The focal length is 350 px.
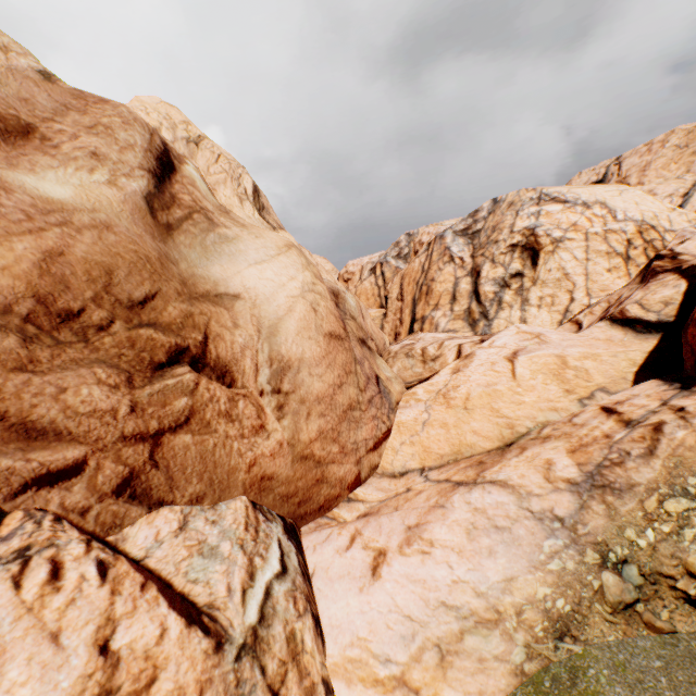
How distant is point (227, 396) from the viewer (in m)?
6.76

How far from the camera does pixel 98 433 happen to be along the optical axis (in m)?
5.34

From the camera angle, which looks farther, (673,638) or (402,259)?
(402,259)

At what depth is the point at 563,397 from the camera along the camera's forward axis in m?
9.86

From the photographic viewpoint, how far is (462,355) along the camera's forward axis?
12977 millimetres

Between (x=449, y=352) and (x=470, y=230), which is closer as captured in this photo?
(x=449, y=352)

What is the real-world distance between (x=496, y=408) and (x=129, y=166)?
10777mm

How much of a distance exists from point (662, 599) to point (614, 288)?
18.1 m

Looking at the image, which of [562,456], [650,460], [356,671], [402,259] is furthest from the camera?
[402,259]

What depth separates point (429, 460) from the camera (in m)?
10.1

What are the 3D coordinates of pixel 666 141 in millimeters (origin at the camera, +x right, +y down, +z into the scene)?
(55758, -36123, 61000)

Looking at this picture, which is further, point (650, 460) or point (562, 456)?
point (562, 456)

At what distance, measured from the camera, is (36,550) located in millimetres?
4273

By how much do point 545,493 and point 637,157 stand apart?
8750 centimetres

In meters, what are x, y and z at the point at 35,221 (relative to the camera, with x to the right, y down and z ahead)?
(-4.91, -1.99, 5.46)

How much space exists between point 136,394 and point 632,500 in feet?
28.8

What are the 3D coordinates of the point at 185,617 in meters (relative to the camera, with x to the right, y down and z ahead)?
(-2.13, 3.53, 4.56)

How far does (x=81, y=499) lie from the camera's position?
5.28 m

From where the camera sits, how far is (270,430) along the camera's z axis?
7230 mm

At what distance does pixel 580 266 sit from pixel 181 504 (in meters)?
22.9

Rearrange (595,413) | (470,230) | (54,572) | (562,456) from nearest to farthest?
(54,572), (562,456), (595,413), (470,230)

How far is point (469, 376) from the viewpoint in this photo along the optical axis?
11305mm

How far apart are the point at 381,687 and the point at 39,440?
6223 millimetres
